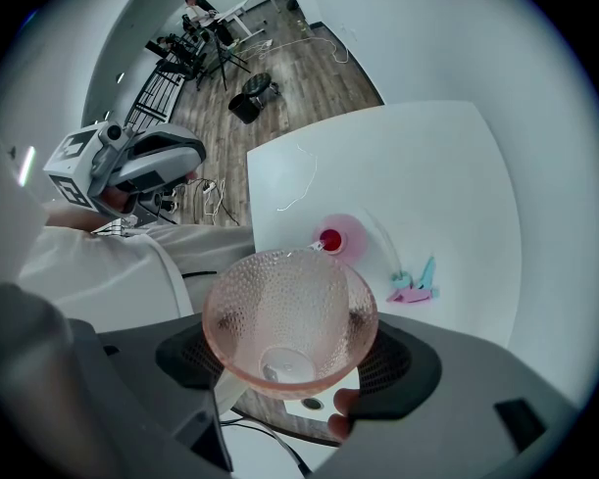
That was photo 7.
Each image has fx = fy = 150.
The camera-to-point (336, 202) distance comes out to 280 millimeters.
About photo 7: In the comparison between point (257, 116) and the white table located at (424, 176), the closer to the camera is the white table located at (424, 176).
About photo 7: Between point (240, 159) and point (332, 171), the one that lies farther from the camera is point (240, 159).
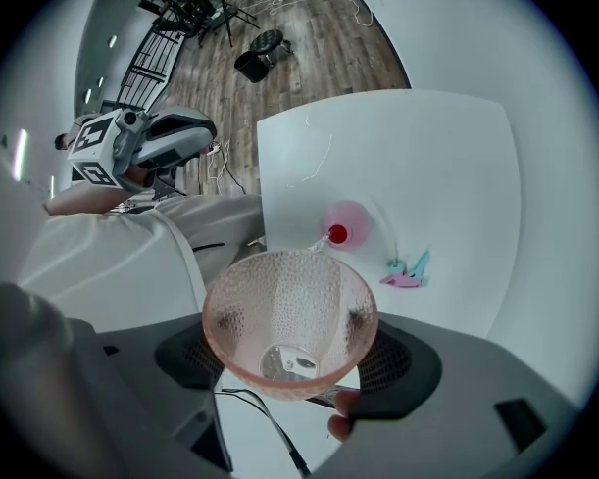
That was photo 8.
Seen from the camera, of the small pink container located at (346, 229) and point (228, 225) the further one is point (228, 225).
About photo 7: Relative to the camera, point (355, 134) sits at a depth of 262 millimeters.
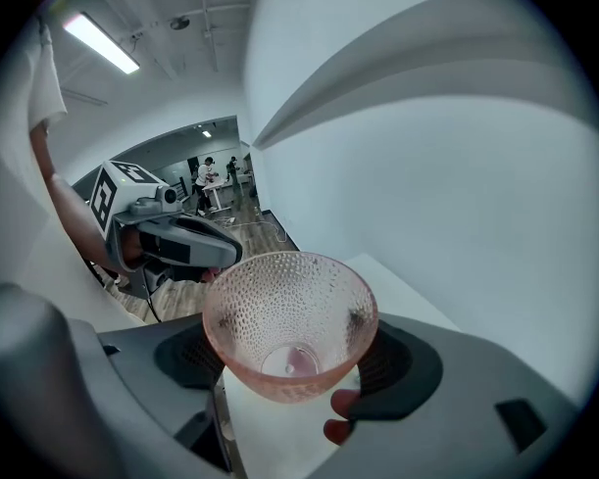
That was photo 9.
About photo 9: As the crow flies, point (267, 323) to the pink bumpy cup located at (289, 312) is 18 millimeters.
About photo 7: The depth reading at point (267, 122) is 1293 millimeters.
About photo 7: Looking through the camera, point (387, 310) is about 244 millimeters away.
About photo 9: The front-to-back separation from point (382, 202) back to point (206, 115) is 1523 millimeters.
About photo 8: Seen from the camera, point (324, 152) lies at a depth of 274 millimeters.
